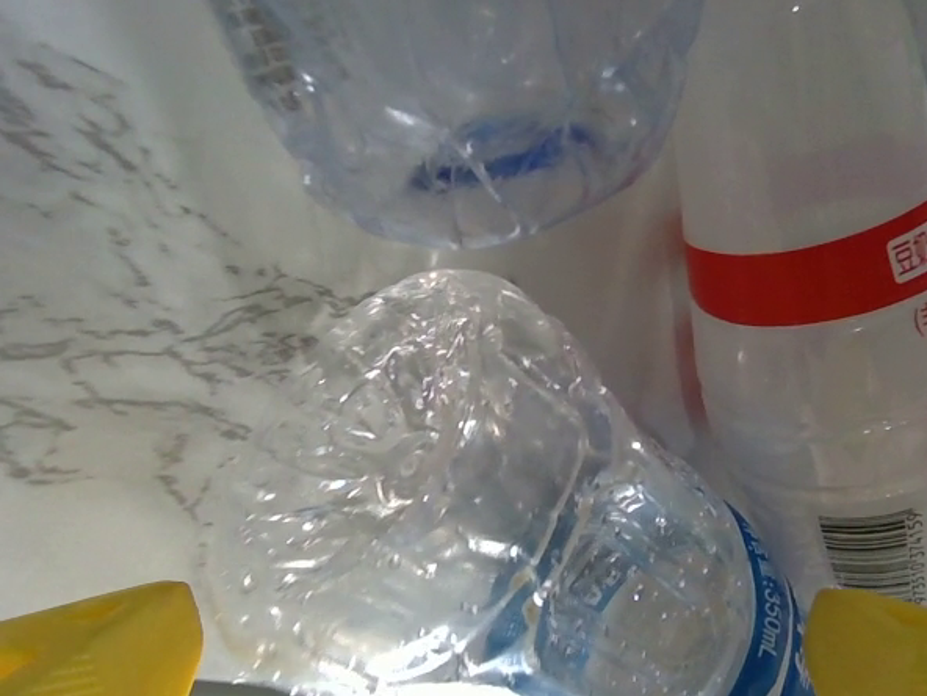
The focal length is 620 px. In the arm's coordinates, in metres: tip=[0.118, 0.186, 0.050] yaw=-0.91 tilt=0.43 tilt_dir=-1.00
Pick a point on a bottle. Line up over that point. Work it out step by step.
Bottle: at (843, 317)
Spot straight below the gripper: (428, 486)
Gap right in the picture: about 0.061 m
Gap up in the picture: about 0.038 m
Picture right, in the arm's axes = (cos(yaw), sin(yaw)) = (cos(-0.91), sin(-0.91)) = (0.614, -0.790)
Picture up, in the arm's axes = (-sin(yaw), cos(yaw)) = (0.790, 0.614)
Move = gap right * picture right + gap up * picture up = 0.061 * (0.614, -0.790) + 0.038 * (0.790, 0.614) = (0.067, -0.025) m
New position = tip + move = (0.118, 0.186) + (0.067, -0.025) = (0.185, 0.161) m
Length of the move = sqrt(0.067^2 + (-0.025)^2) = 0.072 m
Lined up to begin with (within 0.02 m)? 0.072 >= 0.02, so no
